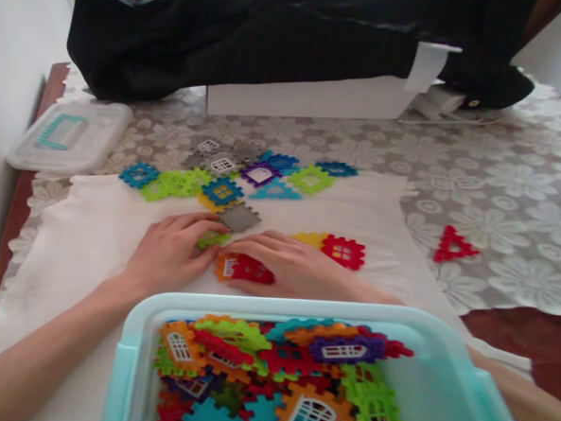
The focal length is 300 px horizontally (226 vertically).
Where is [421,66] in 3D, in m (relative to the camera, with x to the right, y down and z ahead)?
(0.177, -0.258, 0.519)

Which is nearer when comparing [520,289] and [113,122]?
[520,289]

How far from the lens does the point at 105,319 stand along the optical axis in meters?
0.25

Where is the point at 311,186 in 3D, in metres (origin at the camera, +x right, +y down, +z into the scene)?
(0.040, -0.047, 0.487)

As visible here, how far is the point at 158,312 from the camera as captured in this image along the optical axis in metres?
0.21

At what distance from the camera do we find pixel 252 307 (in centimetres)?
23.3

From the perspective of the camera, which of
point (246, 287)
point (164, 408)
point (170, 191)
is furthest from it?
point (170, 191)

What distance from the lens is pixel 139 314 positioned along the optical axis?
202 mm

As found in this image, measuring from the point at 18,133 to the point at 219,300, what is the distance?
585 mm

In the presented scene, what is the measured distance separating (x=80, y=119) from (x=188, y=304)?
545 millimetres

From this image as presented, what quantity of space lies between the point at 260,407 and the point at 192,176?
0.37 m

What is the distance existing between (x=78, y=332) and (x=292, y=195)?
0.37 meters

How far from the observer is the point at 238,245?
0.34m

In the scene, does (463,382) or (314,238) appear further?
(314,238)

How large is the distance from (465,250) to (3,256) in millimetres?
613

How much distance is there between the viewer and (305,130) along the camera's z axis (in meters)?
0.60

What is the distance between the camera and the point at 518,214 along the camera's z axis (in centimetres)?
55.1

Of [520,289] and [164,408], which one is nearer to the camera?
[164,408]

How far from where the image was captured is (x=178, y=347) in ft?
0.80

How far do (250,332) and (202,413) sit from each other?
0.11 m

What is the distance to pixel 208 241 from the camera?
1.299ft

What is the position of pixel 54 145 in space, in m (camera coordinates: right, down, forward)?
(-0.391, -0.161, 0.450)

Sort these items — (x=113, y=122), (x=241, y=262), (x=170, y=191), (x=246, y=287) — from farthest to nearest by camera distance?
1. (x=113, y=122)
2. (x=170, y=191)
3. (x=241, y=262)
4. (x=246, y=287)
